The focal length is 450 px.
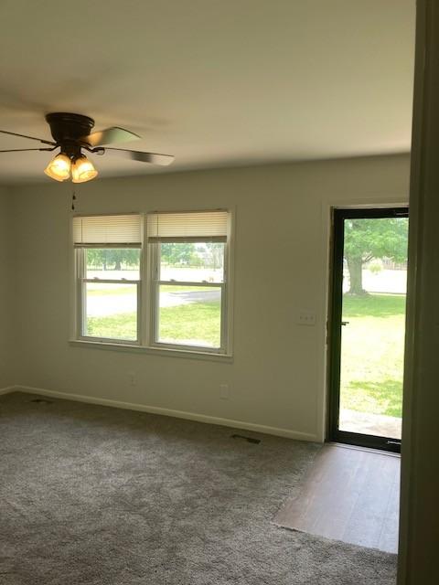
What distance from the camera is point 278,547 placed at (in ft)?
8.38

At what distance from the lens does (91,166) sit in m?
2.63

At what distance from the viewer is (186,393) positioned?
4.68 metres

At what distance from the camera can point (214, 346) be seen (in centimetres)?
460

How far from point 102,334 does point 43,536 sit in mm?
2753

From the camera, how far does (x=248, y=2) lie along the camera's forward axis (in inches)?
61.8

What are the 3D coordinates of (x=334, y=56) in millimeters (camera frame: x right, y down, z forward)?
(509, -1048, 1977)

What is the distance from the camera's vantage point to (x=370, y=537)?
105 inches

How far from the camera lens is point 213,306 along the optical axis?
15.1ft

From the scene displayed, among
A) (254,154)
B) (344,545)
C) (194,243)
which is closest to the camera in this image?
(344,545)

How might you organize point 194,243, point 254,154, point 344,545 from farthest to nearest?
point 194,243 → point 254,154 → point 344,545

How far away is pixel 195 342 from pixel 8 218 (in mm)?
2878

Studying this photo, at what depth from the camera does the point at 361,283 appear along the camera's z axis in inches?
162

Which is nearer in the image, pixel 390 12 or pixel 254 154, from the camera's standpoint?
pixel 390 12

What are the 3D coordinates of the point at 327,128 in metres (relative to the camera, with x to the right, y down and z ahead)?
(0.73, -1.11, 3.01)

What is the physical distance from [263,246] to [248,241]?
0.16 metres

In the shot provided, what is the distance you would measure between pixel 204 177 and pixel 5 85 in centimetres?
235

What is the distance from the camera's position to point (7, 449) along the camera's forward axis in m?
3.81

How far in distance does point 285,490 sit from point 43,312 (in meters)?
3.61

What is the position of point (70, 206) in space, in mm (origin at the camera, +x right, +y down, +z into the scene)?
(-1718, -999, 5152)

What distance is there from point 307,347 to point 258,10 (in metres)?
3.03

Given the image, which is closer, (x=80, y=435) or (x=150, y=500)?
(x=150, y=500)

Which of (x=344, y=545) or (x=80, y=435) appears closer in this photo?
(x=344, y=545)
